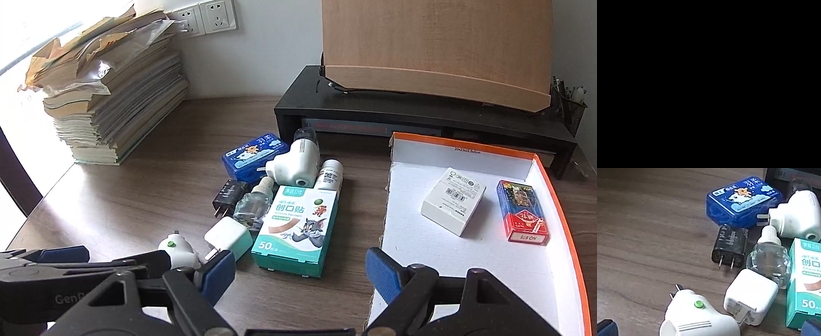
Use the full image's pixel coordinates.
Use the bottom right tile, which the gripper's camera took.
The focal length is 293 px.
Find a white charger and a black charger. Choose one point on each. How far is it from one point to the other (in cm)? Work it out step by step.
White charger: at (750, 298), depth ≈ 26.2 cm
Black charger: at (730, 243), depth ≈ 31.6 cm
Difference across the image ≈ 5.4 cm
Depth difference = 31.6 - 26.2 = 5.4 cm
Distance = √(difference across the image² + depth difference²) = √(5.4² + 5.4²) = 7.6 cm
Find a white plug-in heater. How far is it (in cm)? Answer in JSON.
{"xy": [698, 335], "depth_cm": 20.4}
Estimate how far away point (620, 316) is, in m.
0.266
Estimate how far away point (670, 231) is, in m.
0.354
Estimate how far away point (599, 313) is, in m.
0.265
